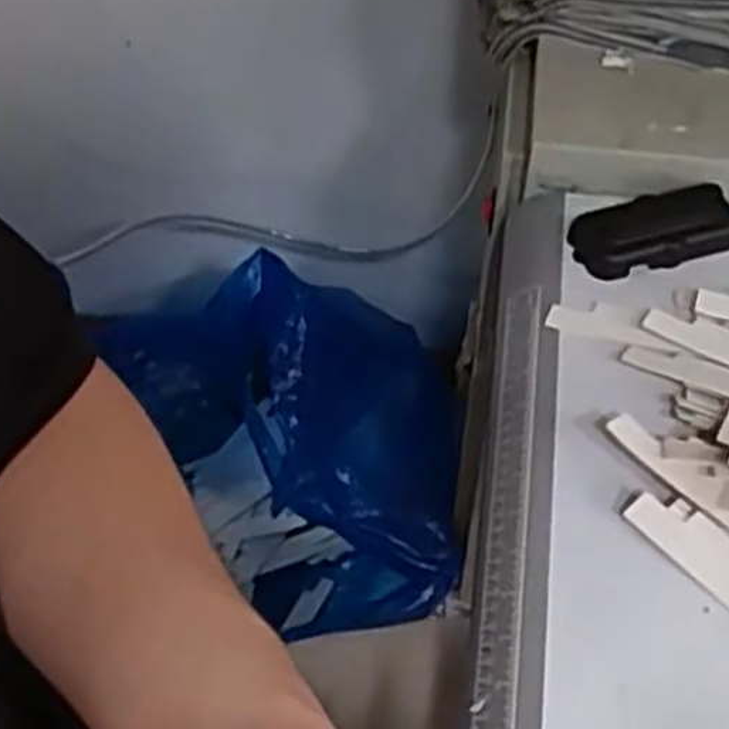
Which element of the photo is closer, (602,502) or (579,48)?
(602,502)

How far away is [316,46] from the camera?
112.3 cm

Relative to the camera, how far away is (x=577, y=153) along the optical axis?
0.710m

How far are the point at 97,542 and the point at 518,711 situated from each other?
25.2 cm

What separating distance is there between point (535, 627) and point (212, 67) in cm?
80.9

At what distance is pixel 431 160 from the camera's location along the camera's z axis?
1.172 metres

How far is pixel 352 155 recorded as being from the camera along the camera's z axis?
118.7cm

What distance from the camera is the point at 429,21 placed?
107.6 centimetres

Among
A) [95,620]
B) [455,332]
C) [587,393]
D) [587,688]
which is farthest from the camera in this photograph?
[455,332]

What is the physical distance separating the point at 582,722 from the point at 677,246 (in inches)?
12.89

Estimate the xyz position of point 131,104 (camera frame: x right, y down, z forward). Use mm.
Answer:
(-256, -285, 1171)

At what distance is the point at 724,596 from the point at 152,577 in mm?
320

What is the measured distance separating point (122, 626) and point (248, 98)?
0.895m

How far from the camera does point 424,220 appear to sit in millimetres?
1208

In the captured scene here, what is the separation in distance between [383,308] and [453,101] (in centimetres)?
31.3

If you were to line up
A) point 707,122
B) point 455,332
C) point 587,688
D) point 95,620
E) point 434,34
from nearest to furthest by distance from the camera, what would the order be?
point 95,620 < point 587,688 < point 707,122 < point 434,34 < point 455,332

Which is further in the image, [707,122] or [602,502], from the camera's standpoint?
[707,122]

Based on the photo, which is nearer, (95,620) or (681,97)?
(95,620)

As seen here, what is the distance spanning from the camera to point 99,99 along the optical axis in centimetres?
116.7

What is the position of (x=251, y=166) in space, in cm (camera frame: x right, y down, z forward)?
(-12.7, -22.3, 120.5)

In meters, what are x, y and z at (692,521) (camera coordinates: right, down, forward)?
(0.175, 0.084, 0.563)

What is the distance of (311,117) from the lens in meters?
1.171

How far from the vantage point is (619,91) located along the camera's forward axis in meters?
0.739
